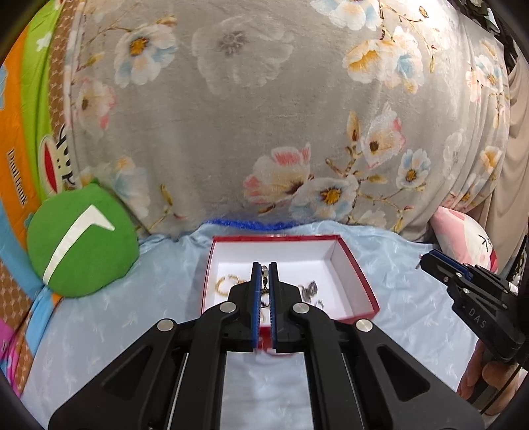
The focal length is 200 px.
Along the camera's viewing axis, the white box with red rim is 45.1 cm out.
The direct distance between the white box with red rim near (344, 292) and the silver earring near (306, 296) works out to 10.2 cm.
